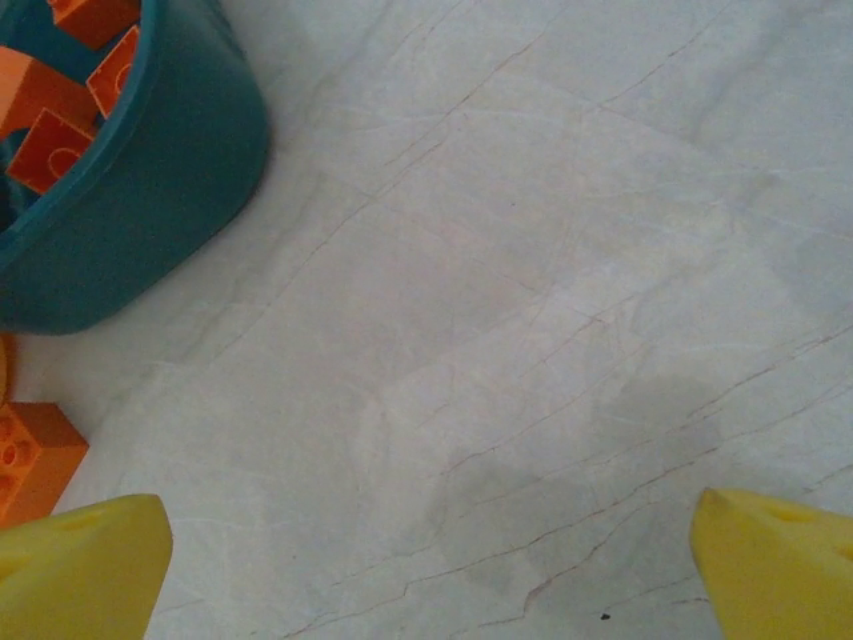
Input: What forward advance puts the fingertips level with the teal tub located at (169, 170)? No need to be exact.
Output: 0.10 metres
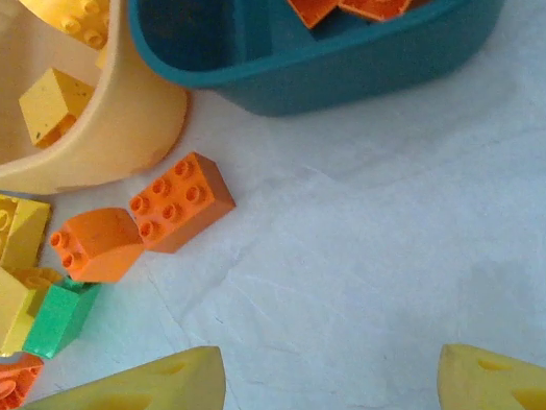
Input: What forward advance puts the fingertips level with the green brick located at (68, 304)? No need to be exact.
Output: 0.10 metres
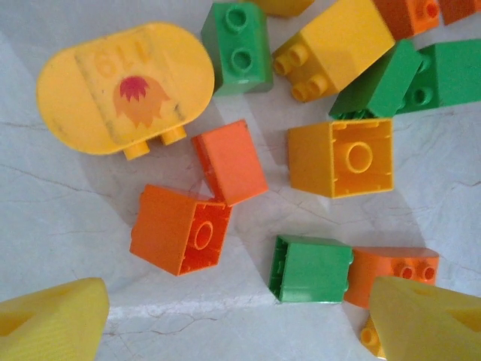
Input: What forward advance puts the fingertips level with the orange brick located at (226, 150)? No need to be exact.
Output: 0.04 metres
